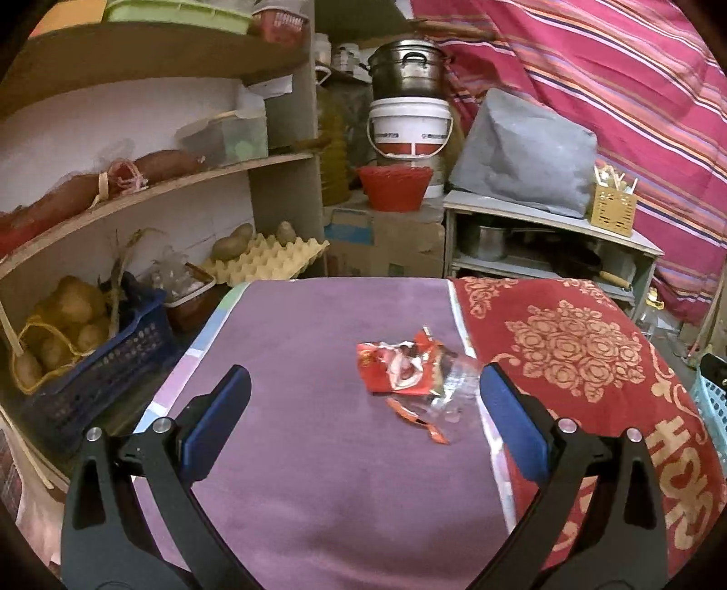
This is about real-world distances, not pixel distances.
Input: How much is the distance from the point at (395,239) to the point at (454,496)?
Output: Around 0.642 metres.
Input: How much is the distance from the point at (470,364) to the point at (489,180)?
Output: Around 0.815 metres.
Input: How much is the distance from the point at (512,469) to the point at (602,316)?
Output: Around 0.334 metres.
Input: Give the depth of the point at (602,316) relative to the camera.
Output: 0.340 metres from the camera.
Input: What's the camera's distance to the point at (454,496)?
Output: Roughly 0.166 metres.
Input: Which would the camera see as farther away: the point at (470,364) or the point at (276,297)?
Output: That would be the point at (276,297).
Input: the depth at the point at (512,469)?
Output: That's 0.177 metres.
